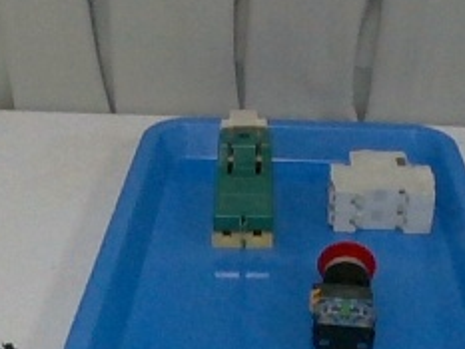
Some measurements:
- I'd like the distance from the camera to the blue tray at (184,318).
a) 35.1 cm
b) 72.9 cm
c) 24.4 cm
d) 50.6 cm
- d) 50.6 cm
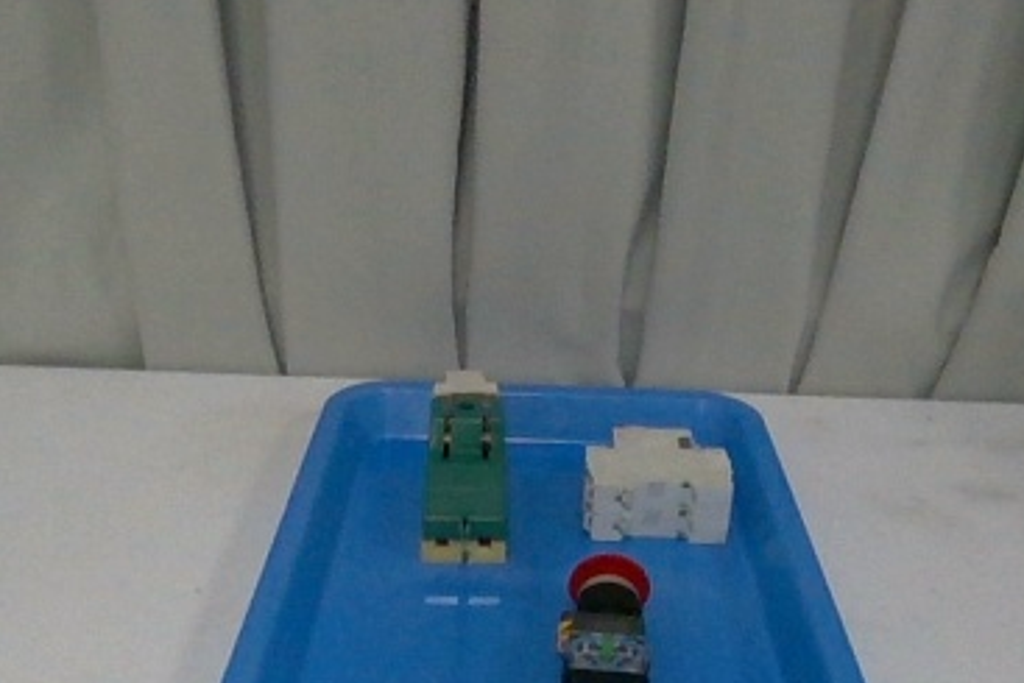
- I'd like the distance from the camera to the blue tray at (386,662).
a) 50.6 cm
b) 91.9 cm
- a) 50.6 cm
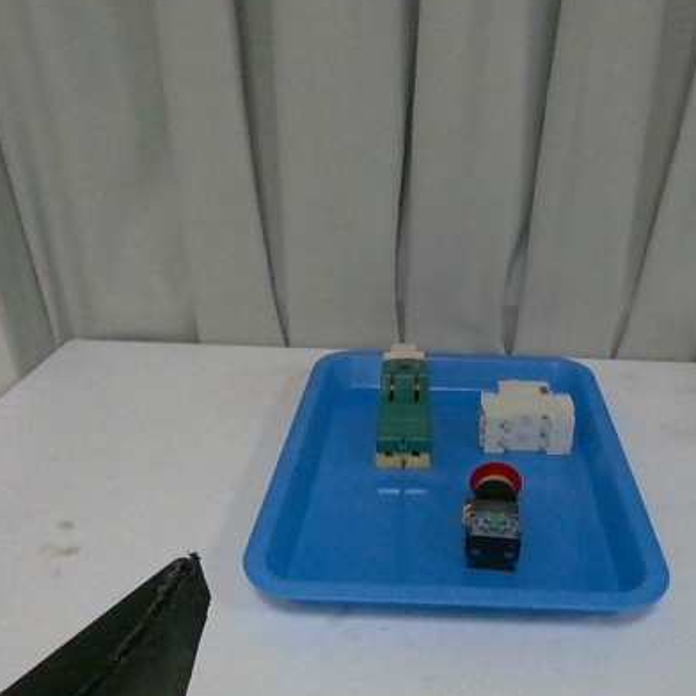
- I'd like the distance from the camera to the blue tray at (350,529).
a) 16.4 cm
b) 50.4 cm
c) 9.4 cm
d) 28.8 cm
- b) 50.4 cm
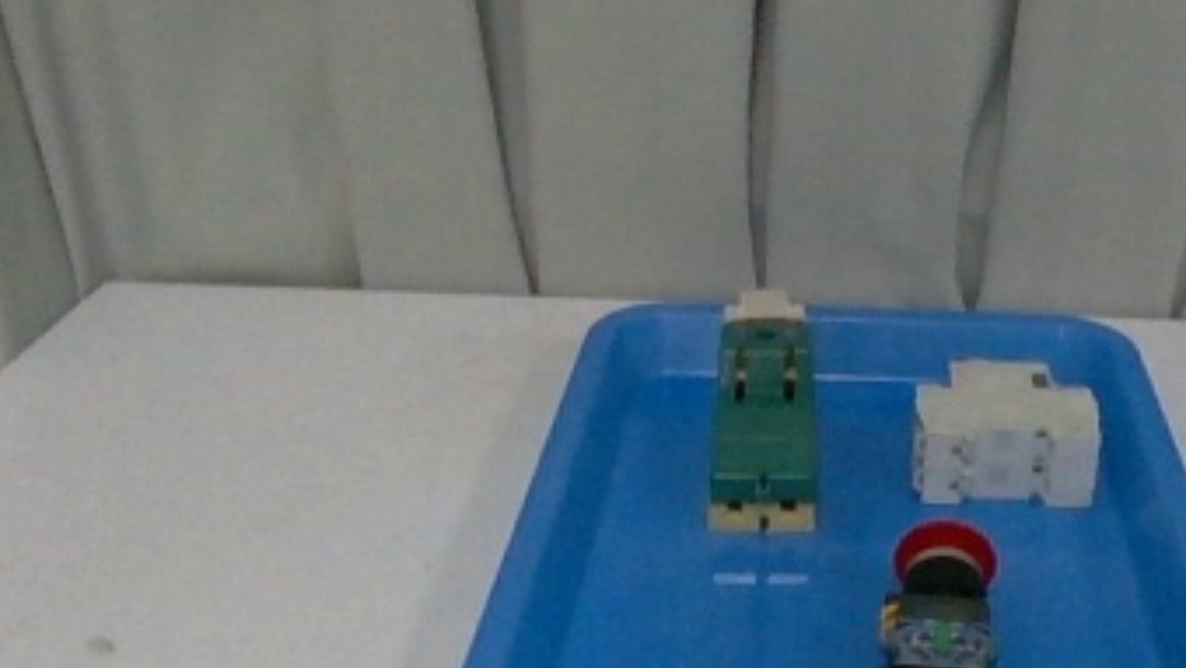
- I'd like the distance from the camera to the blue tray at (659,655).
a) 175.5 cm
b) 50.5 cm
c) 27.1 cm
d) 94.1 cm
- b) 50.5 cm
